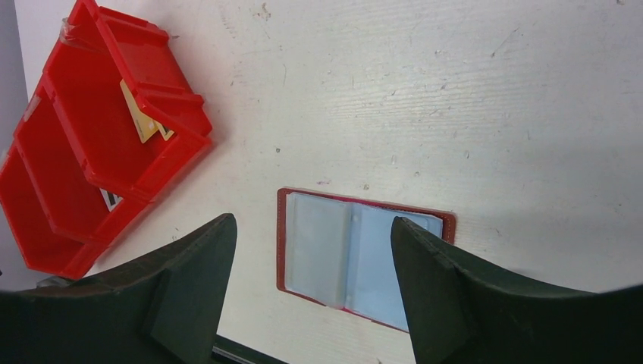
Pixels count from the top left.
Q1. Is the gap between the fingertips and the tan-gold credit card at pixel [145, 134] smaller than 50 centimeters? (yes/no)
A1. Yes

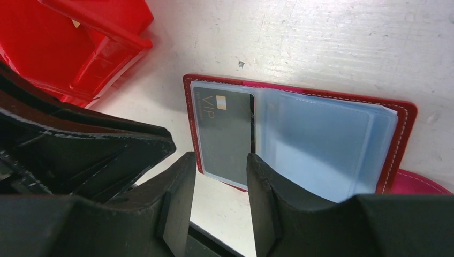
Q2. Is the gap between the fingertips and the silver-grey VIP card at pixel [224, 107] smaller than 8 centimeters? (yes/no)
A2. Yes

